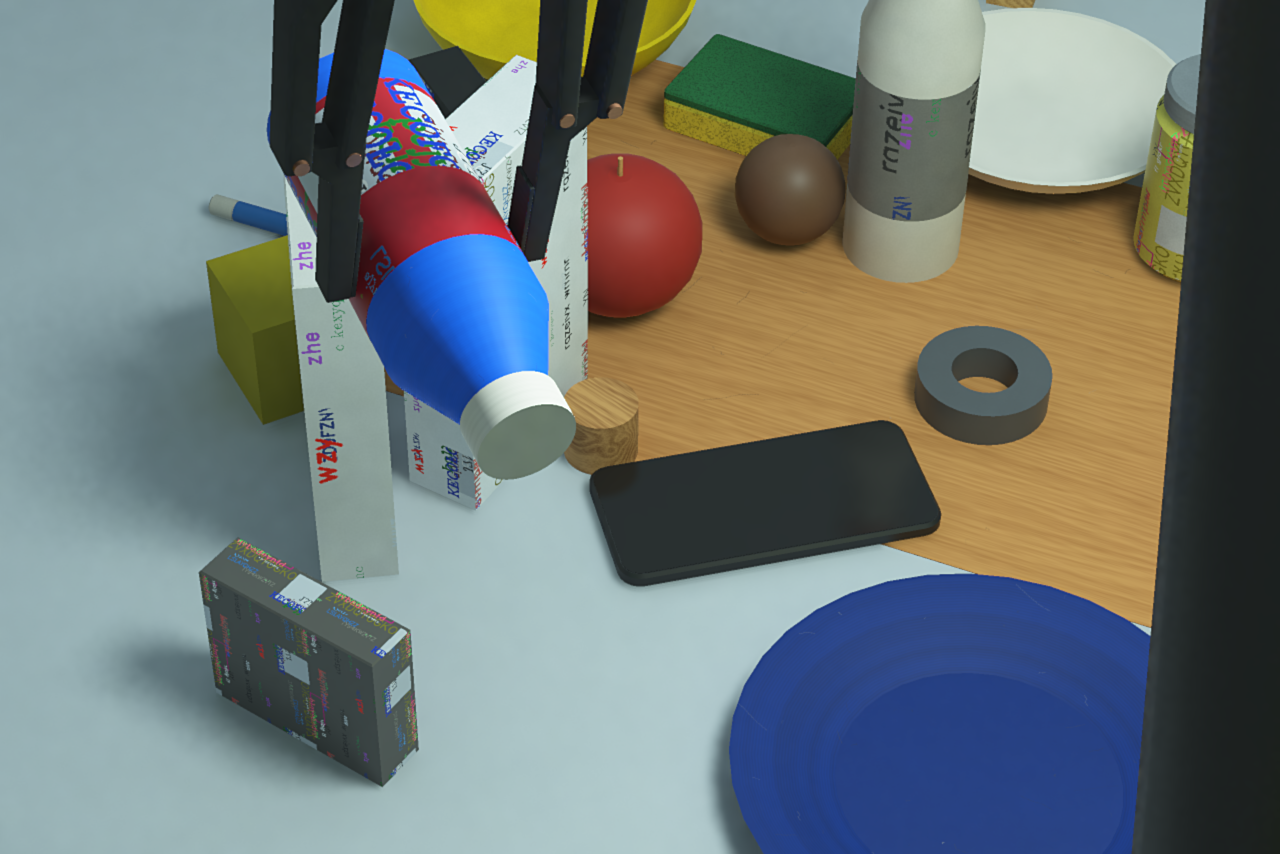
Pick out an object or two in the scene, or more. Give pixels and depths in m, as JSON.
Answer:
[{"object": "bowl", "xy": [1064, 101], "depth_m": 1.468}, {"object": "box", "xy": [342, 421], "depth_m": 1.140}]

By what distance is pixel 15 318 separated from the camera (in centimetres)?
133.4

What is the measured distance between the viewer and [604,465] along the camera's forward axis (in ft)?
4.11

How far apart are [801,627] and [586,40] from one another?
1.534ft

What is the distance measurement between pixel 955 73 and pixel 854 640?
0.949 ft

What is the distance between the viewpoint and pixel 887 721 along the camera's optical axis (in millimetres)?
1145

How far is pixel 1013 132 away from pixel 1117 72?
0.07 m

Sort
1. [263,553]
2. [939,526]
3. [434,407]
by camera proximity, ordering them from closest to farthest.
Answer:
[434,407] → [263,553] → [939,526]

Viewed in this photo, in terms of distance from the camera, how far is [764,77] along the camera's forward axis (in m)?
1.44

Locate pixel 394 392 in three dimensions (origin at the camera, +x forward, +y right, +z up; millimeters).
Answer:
(1297, -119, 17)

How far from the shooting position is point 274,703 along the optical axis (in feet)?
3.71

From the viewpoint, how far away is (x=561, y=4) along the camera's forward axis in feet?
2.38

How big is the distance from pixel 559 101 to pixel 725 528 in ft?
1.62

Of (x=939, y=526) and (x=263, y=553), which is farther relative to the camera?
(x=939, y=526)

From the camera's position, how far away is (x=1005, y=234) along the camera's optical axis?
139.0 cm

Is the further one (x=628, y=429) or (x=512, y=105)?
(x=628, y=429)

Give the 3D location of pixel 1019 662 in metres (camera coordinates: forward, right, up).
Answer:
(1.167, 0.165, -0.103)

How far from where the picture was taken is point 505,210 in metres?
1.15
